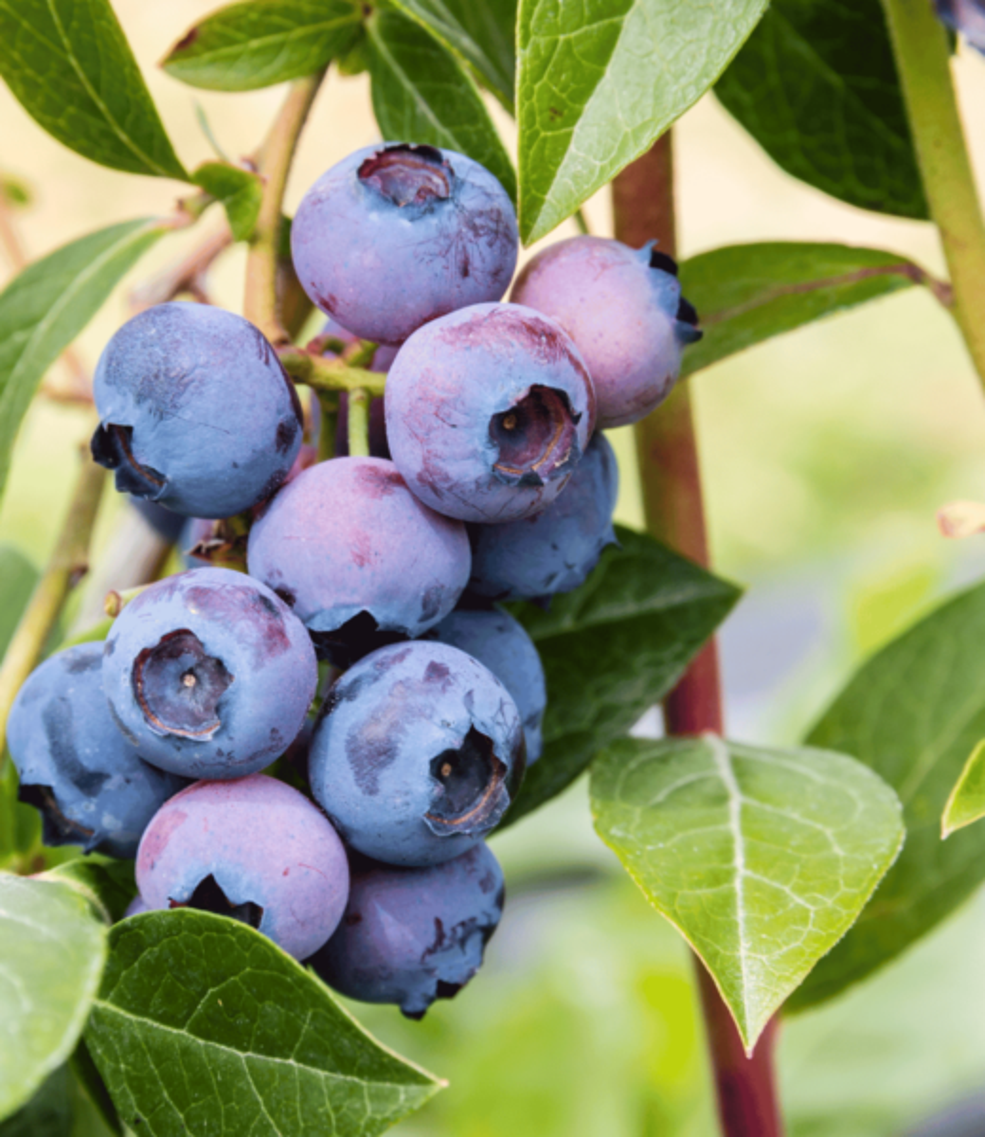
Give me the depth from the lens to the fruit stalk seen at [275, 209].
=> ~142 millimeters
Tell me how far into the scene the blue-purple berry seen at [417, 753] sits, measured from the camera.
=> ~125 millimeters
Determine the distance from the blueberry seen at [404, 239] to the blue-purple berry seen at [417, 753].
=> ~36 millimeters
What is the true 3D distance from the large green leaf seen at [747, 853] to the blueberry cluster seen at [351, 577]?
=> ~39 millimeters
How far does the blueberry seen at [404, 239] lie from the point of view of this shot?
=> ~130 millimeters
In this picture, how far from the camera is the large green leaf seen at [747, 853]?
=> ~141 millimeters
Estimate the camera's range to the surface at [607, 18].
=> ~129 millimeters
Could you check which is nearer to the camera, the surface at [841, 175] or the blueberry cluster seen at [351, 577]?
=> the blueberry cluster seen at [351, 577]
